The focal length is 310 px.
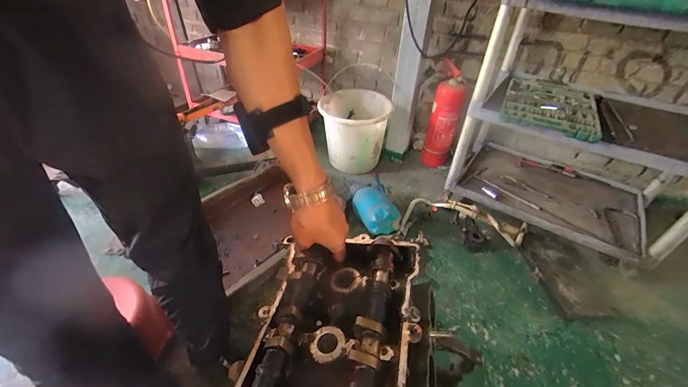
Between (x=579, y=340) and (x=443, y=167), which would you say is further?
(x=443, y=167)

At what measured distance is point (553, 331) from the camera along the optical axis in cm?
91.0

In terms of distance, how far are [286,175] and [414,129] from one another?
711mm

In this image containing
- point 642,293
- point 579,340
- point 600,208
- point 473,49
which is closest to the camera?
point 579,340

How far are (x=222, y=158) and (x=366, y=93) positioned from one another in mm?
773

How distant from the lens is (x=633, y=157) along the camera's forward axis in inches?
34.69

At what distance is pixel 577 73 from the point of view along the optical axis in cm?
121.0

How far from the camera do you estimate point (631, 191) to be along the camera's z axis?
119.5 centimetres

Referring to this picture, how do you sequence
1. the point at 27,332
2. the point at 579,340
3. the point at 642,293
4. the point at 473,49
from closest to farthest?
1. the point at 27,332
2. the point at 579,340
3. the point at 642,293
4. the point at 473,49

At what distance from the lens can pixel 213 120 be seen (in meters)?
1.710

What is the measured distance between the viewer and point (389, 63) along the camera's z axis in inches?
53.81

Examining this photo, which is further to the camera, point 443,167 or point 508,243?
point 443,167

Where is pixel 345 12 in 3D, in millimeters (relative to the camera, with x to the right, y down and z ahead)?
(3, -862, 1457)

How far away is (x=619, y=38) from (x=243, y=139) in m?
1.691

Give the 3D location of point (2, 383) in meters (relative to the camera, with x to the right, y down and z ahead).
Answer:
(-0.864, 0.479, 0.769)

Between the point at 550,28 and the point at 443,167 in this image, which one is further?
the point at 443,167

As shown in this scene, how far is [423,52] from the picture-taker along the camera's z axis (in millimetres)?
1239

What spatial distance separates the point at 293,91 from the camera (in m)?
0.347

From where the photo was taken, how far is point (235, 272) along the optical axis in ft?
3.473

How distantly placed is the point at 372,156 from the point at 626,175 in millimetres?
1045

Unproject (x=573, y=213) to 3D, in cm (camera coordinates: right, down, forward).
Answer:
(84.0, 7.5, 112.4)

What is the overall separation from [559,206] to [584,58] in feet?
1.868

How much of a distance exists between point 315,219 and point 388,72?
1176 millimetres
